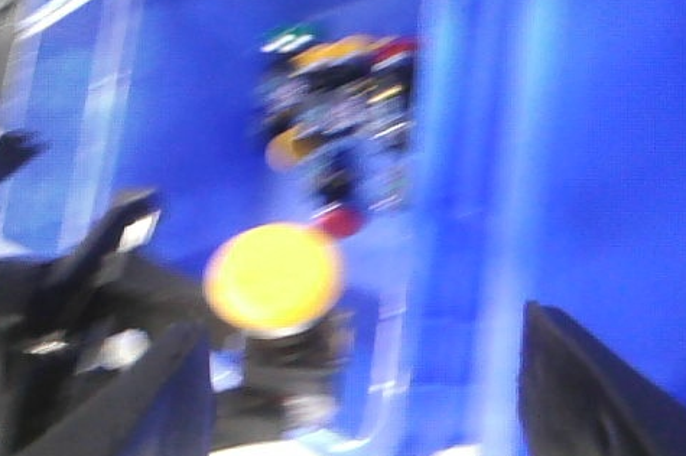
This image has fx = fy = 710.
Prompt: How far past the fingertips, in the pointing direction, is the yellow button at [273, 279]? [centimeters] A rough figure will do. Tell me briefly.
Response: 8 cm forward.

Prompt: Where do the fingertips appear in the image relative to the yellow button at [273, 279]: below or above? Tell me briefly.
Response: The fingertips appear below the yellow button at [273, 279] in the image.

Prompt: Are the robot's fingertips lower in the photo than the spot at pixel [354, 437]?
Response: No.

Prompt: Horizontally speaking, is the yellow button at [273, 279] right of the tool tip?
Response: No

